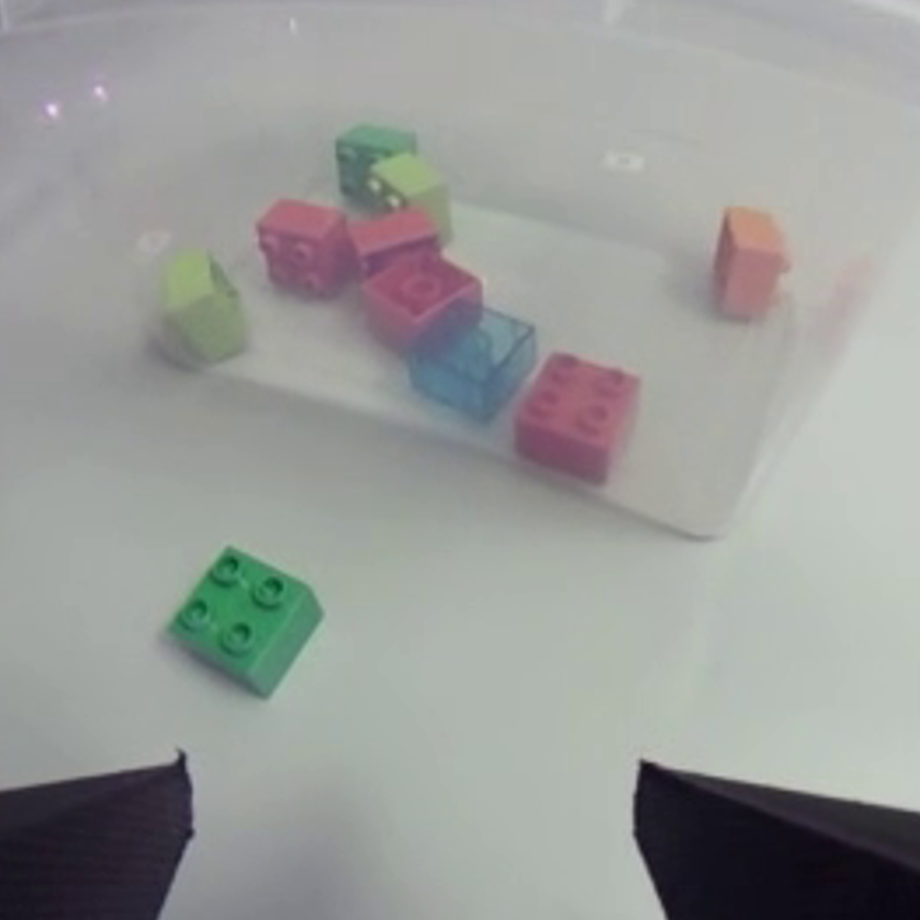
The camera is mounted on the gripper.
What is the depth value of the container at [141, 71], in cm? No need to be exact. 16 cm
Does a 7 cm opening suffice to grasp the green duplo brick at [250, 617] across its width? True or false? True
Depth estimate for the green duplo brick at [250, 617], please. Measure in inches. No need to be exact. 9 in
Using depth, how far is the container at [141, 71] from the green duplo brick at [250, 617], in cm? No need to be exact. 15 cm
